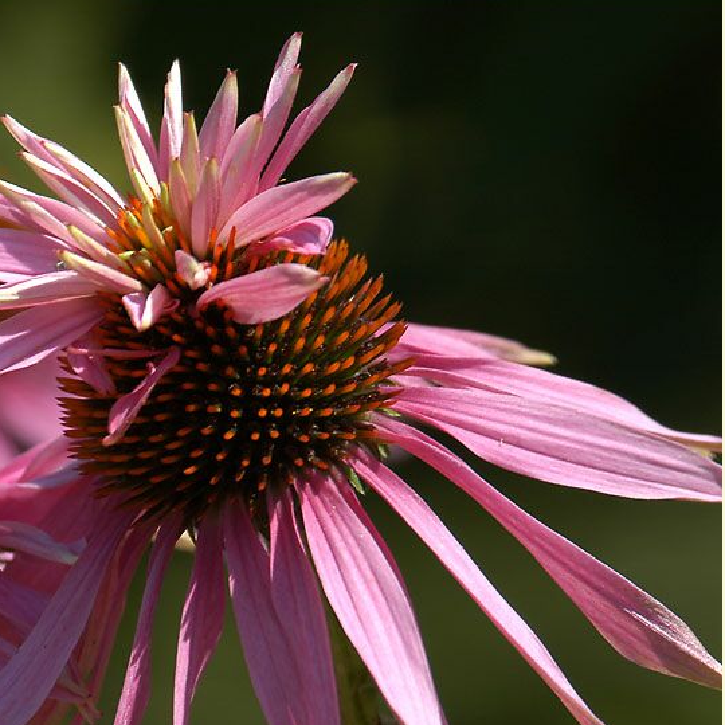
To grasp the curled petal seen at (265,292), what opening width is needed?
5 millimeters.
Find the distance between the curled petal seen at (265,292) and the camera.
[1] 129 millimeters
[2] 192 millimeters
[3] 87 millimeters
2
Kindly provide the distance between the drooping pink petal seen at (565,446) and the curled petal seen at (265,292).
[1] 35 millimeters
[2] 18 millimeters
1
